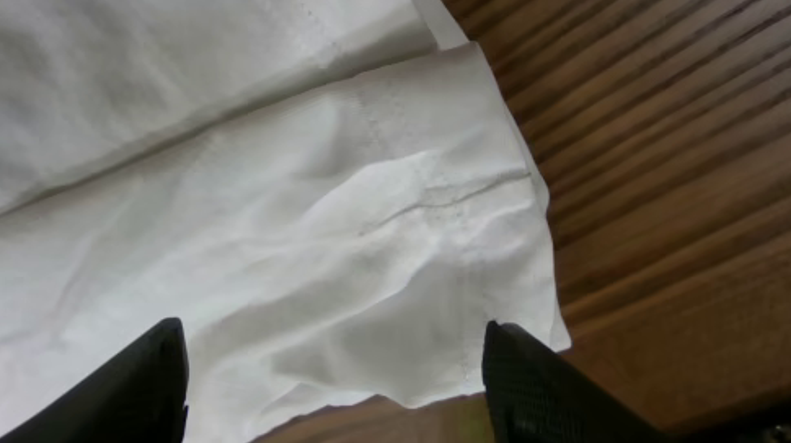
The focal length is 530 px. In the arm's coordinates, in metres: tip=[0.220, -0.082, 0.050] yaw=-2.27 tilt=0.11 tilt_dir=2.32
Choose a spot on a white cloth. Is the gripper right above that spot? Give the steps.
White cloth: pixel (313, 219)
Spot straight below the gripper: (351, 181)
Error right in the picture ≈ -0.010 m
Error up in the picture ≈ -0.014 m
Picture right, in the arm's axes = (cos(yaw), sin(yaw)) = (cos(-2.27), sin(-2.27)) = (-0.644, -0.765)
Picture up, in the arm's axes = (-sin(yaw), cos(yaw)) = (0.765, -0.644)
Move = error right × picture right + error up × picture up = -0.010 × (-0.644, -0.765) + (-0.014) × (0.765, -0.644) = (-0.004, 0.017) m
Target = tip + move = (0.220, -0.082) + (-0.004, 0.017) = (0.216, -0.065) m
Distance to move = √((-0.004)² + 0.017²) = 0.017 m
Lined up (within 0.02 m)? 0.017 < 0.02, so yes
